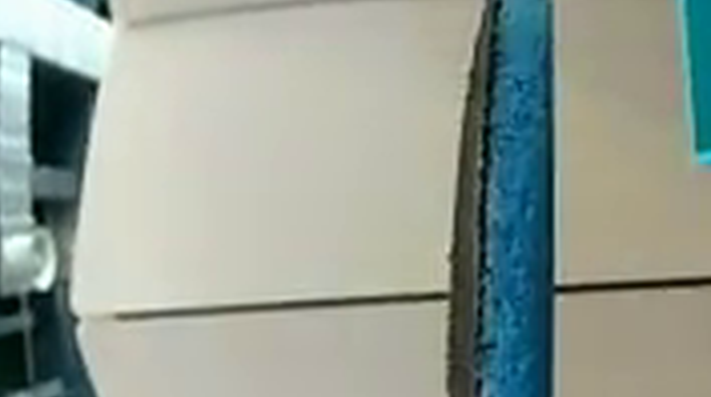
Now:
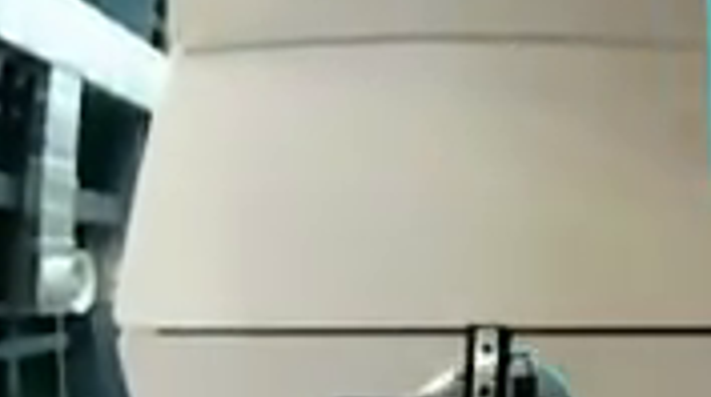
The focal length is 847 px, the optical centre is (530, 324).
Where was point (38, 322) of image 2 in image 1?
[1, 303]
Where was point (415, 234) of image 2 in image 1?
[376, 199]
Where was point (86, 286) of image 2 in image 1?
[47, 263]
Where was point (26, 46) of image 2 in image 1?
out of view
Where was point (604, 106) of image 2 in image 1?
[564, 57]
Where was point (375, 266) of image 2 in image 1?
[336, 234]
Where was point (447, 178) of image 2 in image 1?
[406, 139]
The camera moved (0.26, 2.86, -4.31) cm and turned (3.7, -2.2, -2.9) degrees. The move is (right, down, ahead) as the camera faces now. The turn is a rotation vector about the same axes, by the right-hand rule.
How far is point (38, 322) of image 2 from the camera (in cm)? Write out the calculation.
Same point in image 1: (1, 303)
Lens distortion: too large to triangulate
Depth: about 588.8 cm
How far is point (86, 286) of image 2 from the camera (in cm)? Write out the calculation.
Same point in image 1: (47, 263)
Lens distortion: too large to triangulate
Depth: about 569.6 cm
